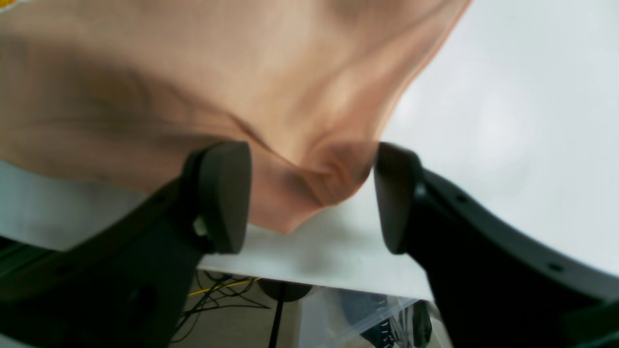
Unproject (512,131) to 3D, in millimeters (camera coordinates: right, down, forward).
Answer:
(127, -27, 165)

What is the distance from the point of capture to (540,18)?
6.04 inches

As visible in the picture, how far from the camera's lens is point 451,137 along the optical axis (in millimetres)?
165

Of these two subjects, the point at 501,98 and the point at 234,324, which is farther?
the point at 234,324

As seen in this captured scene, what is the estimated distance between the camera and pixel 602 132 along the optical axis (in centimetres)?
16.6

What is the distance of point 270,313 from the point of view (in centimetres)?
107.8

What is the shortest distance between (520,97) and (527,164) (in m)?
0.043

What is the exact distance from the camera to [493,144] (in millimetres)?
167

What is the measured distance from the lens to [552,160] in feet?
0.553

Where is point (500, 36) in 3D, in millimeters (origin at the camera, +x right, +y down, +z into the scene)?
(113, -82, 156)

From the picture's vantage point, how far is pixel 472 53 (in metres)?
0.158

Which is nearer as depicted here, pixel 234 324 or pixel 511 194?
pixel 511 194

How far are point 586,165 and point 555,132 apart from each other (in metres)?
0.032

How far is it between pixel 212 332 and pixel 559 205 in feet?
4.127

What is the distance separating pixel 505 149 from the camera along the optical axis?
167mm

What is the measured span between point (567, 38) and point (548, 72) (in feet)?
0.070

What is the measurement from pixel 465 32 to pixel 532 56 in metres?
0.045

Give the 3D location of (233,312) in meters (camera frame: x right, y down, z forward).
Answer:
(-0.313, 0.568, 1.083)

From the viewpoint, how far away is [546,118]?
0.164 metres

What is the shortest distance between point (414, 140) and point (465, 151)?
0.034 m
